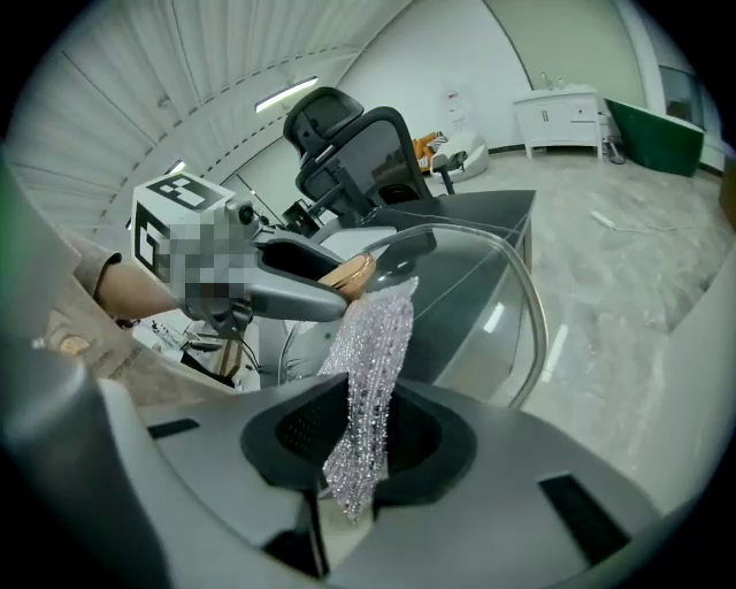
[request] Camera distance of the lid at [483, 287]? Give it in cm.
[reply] It's 13.8 cm away.
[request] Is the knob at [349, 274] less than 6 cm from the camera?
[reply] no
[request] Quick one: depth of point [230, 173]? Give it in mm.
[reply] 2623 mm, roughly.
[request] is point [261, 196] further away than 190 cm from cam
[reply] yes
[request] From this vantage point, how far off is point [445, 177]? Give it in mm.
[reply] Estimated at 732 mm.
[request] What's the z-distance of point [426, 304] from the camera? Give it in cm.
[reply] Roughly 16.4 cm.
